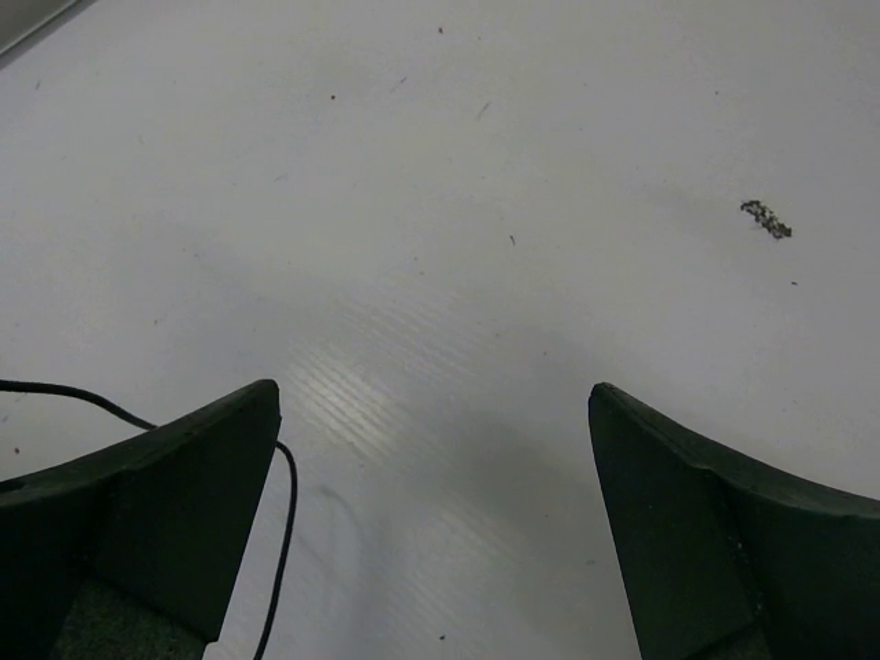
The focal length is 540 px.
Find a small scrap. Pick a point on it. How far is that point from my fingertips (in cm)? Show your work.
Where the fingertips would meet: at (431, 395), depth ≈ 14.9 cm
Small scrap: at (752, 206), depth ≈ 28.2 cm
Ahead = object depth − fingertip depth = 28.2 − 14.9 = 13.3 cm
Right of the fingertips ≈ 16.4 cm
Down from the fingertips ≈ -8.2 cm
Distance = √(ahead² + right² + down²) = √(13.3² + 16.4² + (-8.2)²) = 22.7 cm
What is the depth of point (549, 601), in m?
0.211
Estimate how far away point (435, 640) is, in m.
0.210
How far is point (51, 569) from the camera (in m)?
0.066
